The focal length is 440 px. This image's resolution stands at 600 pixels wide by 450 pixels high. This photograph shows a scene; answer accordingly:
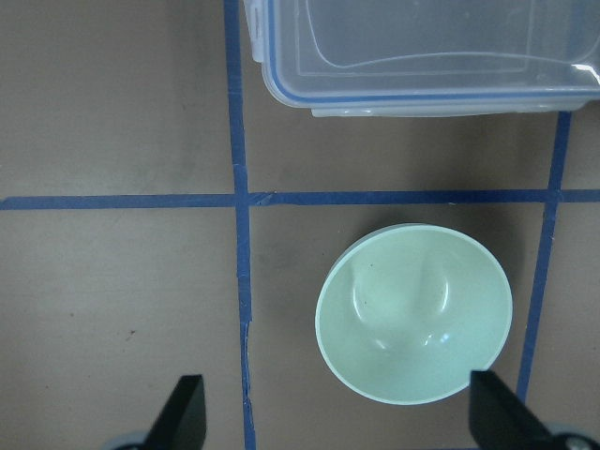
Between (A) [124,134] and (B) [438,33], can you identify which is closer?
(B) [438,33]

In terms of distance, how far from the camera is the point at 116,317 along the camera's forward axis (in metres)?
0.355

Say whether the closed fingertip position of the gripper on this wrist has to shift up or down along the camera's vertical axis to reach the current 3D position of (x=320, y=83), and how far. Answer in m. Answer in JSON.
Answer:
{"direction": "up", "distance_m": 0.134}

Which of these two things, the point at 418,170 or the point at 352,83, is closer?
the point at 352,83

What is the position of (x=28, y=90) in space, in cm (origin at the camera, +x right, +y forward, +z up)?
(-19.3, 30.6, 9.5)

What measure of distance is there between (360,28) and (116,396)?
0.348 m

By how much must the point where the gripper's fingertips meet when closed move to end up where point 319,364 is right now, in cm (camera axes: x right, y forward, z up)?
(0.3, 21.1, -6.1)

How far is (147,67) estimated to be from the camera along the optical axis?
0.303 meters

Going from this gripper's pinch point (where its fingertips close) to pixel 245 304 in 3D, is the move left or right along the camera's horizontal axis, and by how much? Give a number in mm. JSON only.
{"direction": "left", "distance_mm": 58}

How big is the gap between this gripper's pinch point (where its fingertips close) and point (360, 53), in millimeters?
166

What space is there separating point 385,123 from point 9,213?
0.291m

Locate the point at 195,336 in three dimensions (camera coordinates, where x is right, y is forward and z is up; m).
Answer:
(-0.088, 0.362, -0.092)

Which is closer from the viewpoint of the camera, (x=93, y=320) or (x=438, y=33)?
(x=438, y=33)

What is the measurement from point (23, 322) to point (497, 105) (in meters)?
0.383

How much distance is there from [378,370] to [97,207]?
247mm

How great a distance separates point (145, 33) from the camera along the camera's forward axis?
0.976ft

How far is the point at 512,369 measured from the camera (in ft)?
1.236

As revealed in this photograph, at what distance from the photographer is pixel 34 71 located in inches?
11.91

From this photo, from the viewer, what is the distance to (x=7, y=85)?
305mm

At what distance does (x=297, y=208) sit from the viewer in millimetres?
334

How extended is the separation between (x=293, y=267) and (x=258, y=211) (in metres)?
0.054

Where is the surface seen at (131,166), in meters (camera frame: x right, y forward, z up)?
(-0.126, 0.322, 0.043)

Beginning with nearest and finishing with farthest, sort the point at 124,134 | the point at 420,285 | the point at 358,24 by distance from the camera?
the point at 358,24, the point at 124,134, the point at 420,285

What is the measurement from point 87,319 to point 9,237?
0.086m

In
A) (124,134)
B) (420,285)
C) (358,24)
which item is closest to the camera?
(358,24)

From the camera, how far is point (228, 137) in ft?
1.043

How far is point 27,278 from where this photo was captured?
345mm
